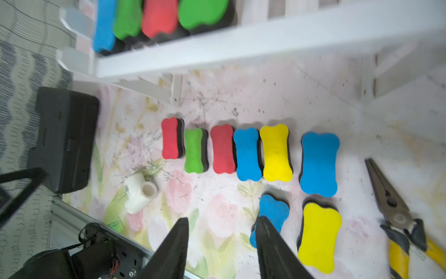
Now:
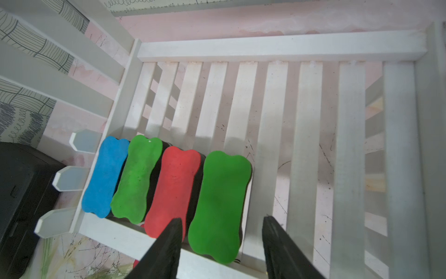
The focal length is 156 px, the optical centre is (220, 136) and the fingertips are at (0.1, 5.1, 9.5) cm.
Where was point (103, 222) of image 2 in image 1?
[113, 60]
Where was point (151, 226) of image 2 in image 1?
[148, 24]
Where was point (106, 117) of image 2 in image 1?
out of view
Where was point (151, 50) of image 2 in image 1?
out of view
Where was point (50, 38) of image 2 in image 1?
out of view
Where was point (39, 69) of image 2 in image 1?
out of view
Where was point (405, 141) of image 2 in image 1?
out of view
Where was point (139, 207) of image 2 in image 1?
[135, 17]
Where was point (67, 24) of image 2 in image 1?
out of view
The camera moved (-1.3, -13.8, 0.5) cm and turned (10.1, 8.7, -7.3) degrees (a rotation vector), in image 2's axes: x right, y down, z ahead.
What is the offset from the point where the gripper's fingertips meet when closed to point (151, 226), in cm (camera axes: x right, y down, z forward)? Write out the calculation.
Same point in image 1: (148, 24)
Lens distortion: small
Without the rotation = (148, 24) rotated by (-10.1, -8.7, 7.3) degrees = (140, 46)
Disparity in y = 46 - 226 = -180 px
Pixels from centre = 46 - 136 = -90 px
Depth = (focal length · move down - pixels from centre · move ahead) / disparity = (156 · (-13.8) - (-90) · 0.5) / (-180) = (-2152.8 - (-45)) / (-180) = -2107.8 / (-180) = 11.7 cm
Right of the camera ≈ -5.2 cm
Down from the camera ≈ 6.3 cm
From the fingertips = (right, down, depth) - fingertips = (-5.2, 6.3, 11.7) - (0.1, 5.1, 9.5) = (-5.3, 1.2, 2.2) cm
Between the fingers? no
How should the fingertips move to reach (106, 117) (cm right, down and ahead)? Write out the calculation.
Same point in image 1: out of view, so can't triangulate
Depth by eye ≈ 17.2 cm
Right of the camera = (x - centre x) · depth / focal length = (106 - 220) · 17.2 / 156 = -12.6 cm
Down from the camera = (y - centre y) · depth / focal length = (117 - 136) · 17.2 / 156 = -2.1 cm
From the fingertips = (right, down, depth) - fingertips = (-12.6, -2.1, 17.2) - (0.1, 5.1, 9.5) = (-12.7, -7.2, 7.7) cm
Between the fingers? no
